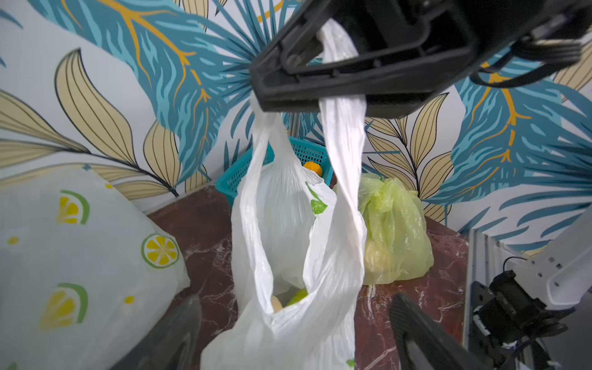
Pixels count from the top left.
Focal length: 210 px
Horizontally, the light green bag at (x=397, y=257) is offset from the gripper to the right.
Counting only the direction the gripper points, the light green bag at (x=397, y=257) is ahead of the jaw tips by 253 millimetres.
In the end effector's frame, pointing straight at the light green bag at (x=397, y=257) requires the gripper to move down.
